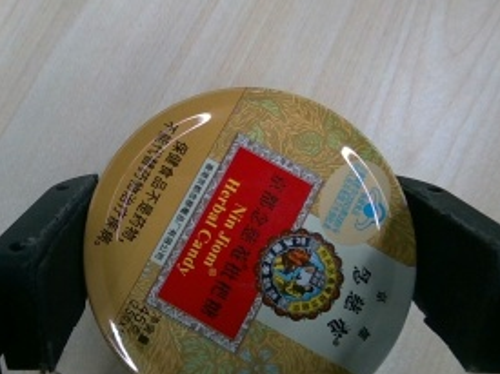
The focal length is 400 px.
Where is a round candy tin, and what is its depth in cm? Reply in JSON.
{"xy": [251, 247], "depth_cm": 7.8}
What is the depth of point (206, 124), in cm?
8.1
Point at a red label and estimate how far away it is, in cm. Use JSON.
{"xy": [259, 196], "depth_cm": 7.9}
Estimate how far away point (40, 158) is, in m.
0.125
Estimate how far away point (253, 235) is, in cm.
7.8
